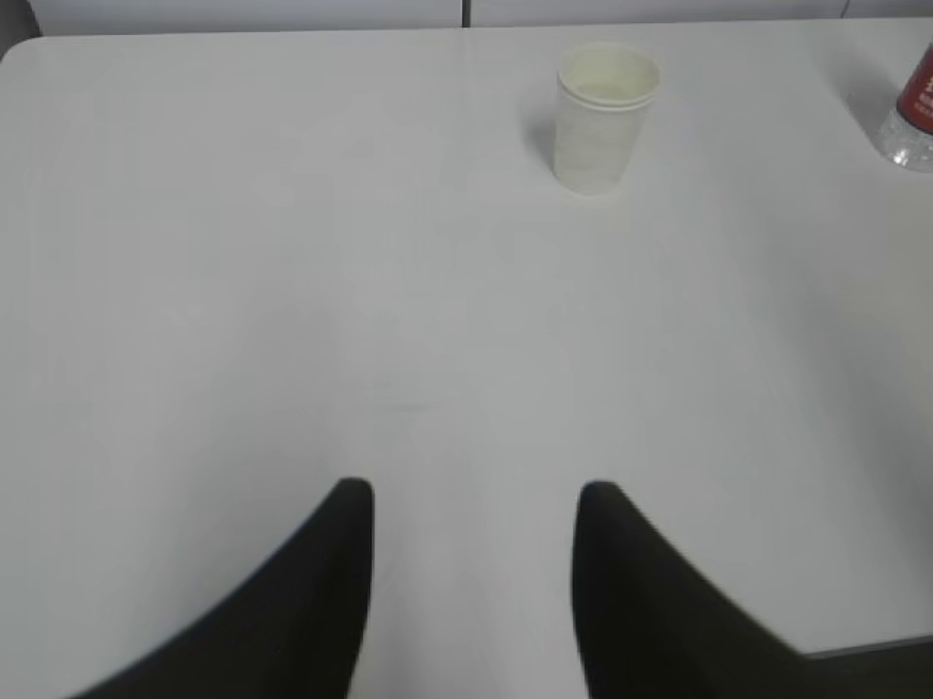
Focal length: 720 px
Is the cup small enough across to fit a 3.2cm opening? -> no
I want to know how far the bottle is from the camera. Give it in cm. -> approx. 55.7cm
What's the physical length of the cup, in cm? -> approx. 10.3cm
